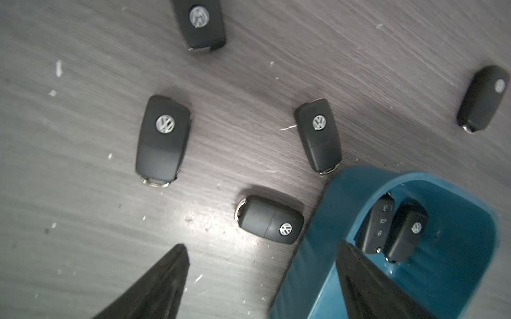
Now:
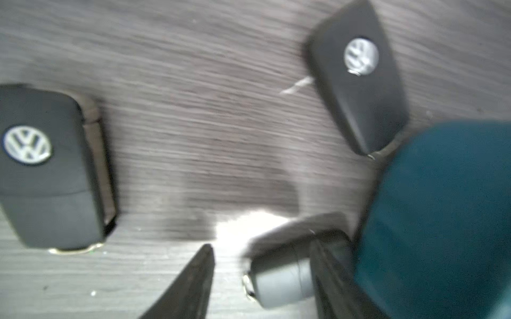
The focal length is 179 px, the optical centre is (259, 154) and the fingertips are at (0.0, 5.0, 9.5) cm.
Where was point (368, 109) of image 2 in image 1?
[321, 148]
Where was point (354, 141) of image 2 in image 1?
[312, 163]
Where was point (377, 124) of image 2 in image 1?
[324, 157]
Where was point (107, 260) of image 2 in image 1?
[161, 198]
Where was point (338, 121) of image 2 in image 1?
[306, 151]
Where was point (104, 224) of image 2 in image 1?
[175, 173]
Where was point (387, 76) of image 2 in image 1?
[332, 134]
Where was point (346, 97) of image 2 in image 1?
[310, 139]
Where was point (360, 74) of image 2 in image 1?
[318, 130]
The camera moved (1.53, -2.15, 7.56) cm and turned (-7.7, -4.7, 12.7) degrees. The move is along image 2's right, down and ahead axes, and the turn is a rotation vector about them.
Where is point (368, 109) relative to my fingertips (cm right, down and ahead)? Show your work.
Same point in image 1: (321, 148)
Lens distortion: small
Corrected for the turn = (321, 148) rotated by (7.7, 4.7, -12.7) degrees = (333, 107)
Parallax in x = 333 - 368 = -35 px
Pixels from centre = 333 - 259 = 74 px
Depth = (focal length * move right - pixels from centre * move ahead) / parallax = (179 * 1.53 - 74 * 7.56) / (-35) = (273.87 - 559.44) / (-35) = -285.57 / (-35) = 8.2 cm
Right of the camera ~ 5.0 cm
Down from the camera ~ -1.9 cm
Offset = (right, down, depth) - fingertips = (5.0, -1.9, 8.2) - (0.0, 5.0, 9.5) = (5.0, -6.9, -1.3) cm
Between the fingers? no
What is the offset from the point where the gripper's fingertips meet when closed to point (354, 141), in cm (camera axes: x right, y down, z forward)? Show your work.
Same point in image 1: (312, 163)
Lens distortion: small
Corrected for the turn = (312, 163) rotated by (7.7, 4.7, -12.7) degrees = (327, 125)
Parallax in x = 327 - 354 = -27 px
Pixels from centre = 327 - 259 = 68 px
Depth = (focal length * move right - pixels from centre * move ahead) / parallax = (179 * 1.53 - 68 * 7.56) / (-27) = (273.87 - 514.08) / (-27) = -240.21 / (-27) = 8.9 cm
Right of the camera = (x - centre x) * depth / focal length = (354 - 259) * 8.9 / 179 = 4.7 cm
Down from the camera = (y - centre y) * depth / focal length = (141 - 154) * 8.9 / 179 = -0.6 cm
Offset = (right, down, depth) - fingertips = (4.7, -0.6, 8.9) - (0.0, 5.0, 9.5) = (4.7, -5.6, -0.6) cm
Between the fingers? no
